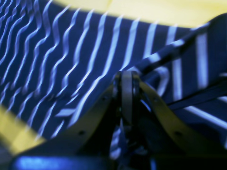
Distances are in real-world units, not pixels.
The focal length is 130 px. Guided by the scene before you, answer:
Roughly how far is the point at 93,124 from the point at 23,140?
21.0cm

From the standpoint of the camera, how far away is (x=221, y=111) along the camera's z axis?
0.115 m

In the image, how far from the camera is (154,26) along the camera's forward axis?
0.176 meters

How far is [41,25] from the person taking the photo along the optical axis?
254 mm

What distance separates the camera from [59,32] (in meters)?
0.235

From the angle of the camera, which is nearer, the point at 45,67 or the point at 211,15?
the point at 211,15

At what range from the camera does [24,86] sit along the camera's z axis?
238mm

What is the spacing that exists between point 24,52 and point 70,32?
0.320 ft

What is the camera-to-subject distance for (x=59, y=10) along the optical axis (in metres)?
0.244

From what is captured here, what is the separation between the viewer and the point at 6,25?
289mm

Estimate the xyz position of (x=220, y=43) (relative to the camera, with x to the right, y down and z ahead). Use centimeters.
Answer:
(11.9, -4.6, 13.0)

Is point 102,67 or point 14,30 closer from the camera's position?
point 102,67

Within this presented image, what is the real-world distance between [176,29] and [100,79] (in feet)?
0.405

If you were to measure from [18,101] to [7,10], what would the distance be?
0.205 meters

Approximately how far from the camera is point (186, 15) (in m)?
0.164

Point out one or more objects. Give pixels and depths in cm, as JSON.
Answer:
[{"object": "T-shirt", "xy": [72, 59], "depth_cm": 21.6}]

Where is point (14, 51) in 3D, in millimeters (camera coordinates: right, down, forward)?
(-183, -63, 265)
